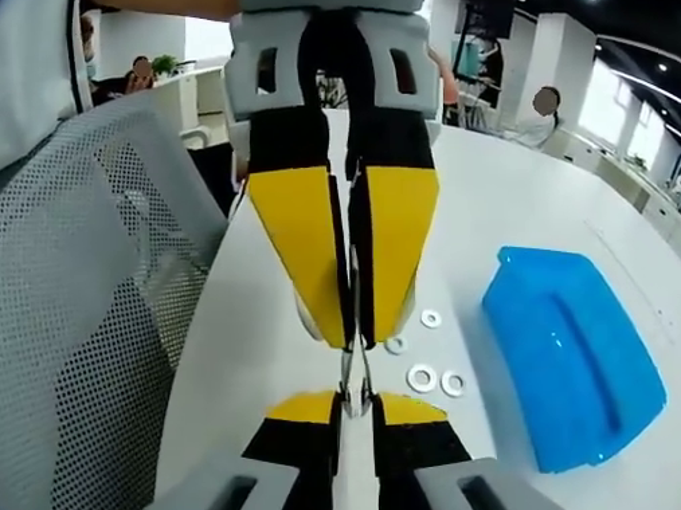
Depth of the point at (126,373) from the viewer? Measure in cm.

15 centimetres

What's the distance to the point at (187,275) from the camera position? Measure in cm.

24 centimetres

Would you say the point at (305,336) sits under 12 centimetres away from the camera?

no

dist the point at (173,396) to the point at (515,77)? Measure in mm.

4866 millimetres

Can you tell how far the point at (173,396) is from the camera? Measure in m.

0.14 metres

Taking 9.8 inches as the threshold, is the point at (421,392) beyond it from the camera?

no

